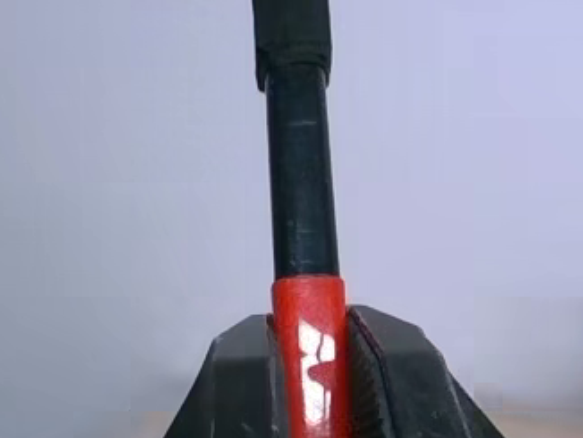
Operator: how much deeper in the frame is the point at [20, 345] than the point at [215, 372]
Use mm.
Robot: About 680 millimetres.
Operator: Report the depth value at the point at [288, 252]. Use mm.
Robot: About 100 millimetres.
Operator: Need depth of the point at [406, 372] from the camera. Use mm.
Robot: About 78 millimetres.
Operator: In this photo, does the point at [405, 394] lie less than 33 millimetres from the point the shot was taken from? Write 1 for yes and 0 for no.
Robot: 0
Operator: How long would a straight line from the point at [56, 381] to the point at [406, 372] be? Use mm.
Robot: About 759 millimetres.
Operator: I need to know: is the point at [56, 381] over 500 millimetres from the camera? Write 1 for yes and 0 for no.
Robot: 1
